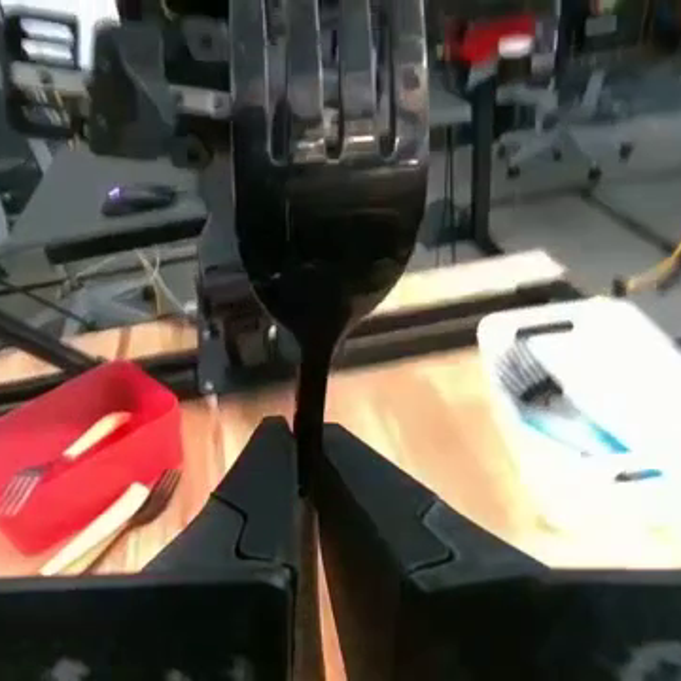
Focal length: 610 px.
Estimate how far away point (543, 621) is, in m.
0.04
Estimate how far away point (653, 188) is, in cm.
300.1
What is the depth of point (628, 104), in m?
3.40
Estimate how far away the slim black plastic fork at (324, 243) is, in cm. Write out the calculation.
Real span ≈ 2.7 cm
Edges: (239, 245), (413, 242)
Span in pixels = √((413 − 239)² + (245 − 242)²) = 174 px
Distance from the camera = focal length × real span ÷ span in pixels = 610 × 2.7 ÷ 174 = 9.5 cm
